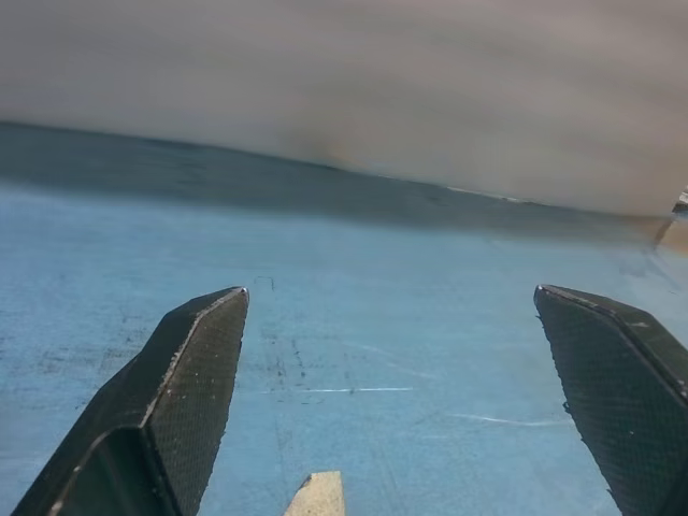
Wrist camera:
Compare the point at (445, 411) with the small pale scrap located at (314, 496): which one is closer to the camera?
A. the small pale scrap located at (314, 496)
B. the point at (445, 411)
A
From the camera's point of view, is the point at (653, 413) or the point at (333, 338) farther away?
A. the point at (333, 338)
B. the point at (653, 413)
A
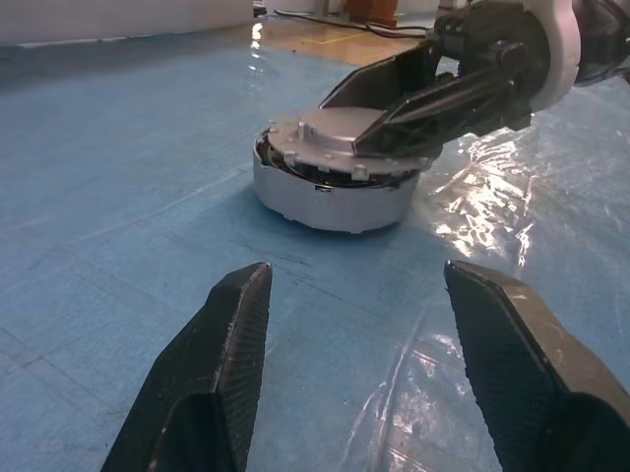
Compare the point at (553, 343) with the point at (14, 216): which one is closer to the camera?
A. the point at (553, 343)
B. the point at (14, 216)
A
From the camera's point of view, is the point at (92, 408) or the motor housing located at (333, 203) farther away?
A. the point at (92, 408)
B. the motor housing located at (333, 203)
B
